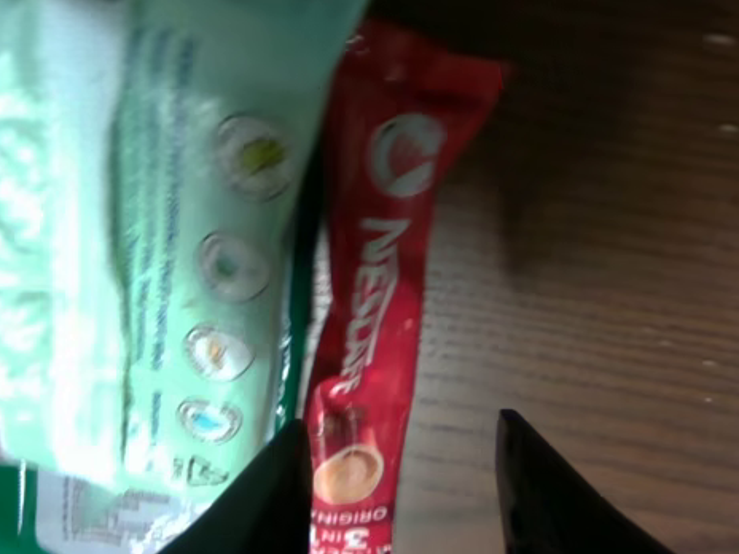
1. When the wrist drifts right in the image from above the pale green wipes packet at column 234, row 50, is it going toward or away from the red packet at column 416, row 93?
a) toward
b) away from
a
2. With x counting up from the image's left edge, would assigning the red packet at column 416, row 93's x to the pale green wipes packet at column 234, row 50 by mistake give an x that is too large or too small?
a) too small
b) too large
b
